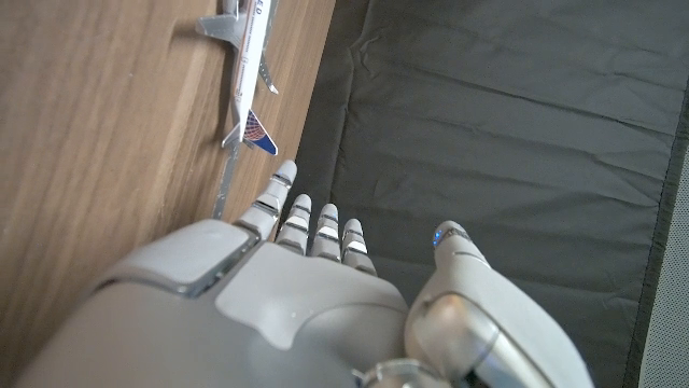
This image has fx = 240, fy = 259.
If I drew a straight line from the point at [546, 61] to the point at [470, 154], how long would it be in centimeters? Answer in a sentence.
Going straight from the point at [546, 61] to the point at [470, 154] covers 25.8 centimetres.

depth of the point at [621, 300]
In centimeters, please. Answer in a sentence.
The point at [621, 300] has a depth from the camera of 53.5 centimetres.

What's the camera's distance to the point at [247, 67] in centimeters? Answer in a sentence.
The point at [247, 67] has a depth from the camera of 18.2 centimetres.

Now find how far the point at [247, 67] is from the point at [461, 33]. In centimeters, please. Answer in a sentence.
The estimated distance from the point at [247, 67] to the point at [461, 33] is 52.5 centimetres.

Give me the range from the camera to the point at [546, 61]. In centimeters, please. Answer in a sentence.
From the lens, the point at [546, 61] is about 52.8 centimetres away.

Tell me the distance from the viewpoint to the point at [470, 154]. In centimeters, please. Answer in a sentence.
In this image, the depth of the point at [470, 154] is roughly 51.6 centimetres.

